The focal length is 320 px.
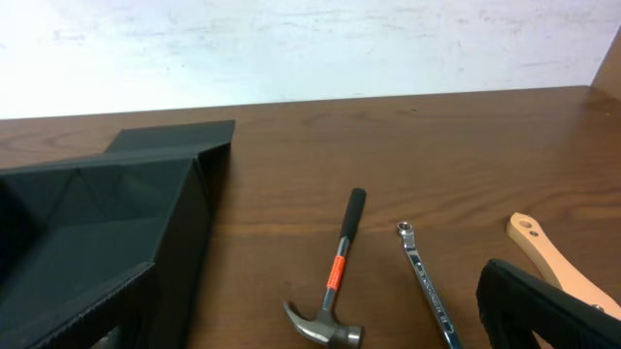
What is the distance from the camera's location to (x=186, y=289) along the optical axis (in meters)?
0.26

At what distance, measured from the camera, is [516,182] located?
38.0 cm

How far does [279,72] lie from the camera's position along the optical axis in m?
0.57

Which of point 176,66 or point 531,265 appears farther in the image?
point 176,66

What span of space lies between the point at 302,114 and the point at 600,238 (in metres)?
0.42

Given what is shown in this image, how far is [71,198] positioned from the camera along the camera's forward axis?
0.33 m

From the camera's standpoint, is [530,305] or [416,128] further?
[416,128]

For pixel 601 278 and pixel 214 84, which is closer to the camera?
pixel 601 278

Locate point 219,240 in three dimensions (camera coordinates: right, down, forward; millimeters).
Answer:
(-92, 71, 328)

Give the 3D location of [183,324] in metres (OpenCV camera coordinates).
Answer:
(-0.097, 0.119, 0.246)

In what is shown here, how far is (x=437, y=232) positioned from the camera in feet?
1.06

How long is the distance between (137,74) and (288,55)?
27.2 cm

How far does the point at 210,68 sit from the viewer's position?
0.56 m

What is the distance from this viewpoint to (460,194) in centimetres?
36.9

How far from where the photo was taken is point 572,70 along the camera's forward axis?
586mm

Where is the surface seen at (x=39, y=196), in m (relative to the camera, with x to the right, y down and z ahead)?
(-0.275, 0.024, 0.319)

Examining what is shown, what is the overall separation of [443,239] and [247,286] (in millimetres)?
196

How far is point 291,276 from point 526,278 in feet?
0.76

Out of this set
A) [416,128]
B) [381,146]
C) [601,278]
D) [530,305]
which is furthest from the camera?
[416,128]

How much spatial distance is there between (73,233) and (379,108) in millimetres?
483

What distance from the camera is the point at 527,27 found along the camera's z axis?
540 mm

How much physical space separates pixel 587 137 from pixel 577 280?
1.025 ft

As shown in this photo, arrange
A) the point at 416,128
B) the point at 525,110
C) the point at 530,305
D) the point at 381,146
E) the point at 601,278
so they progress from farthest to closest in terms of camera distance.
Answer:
the point at 525,110, the point at 416,128, the point at 381,146, the point at 601,278, the point at 530,305
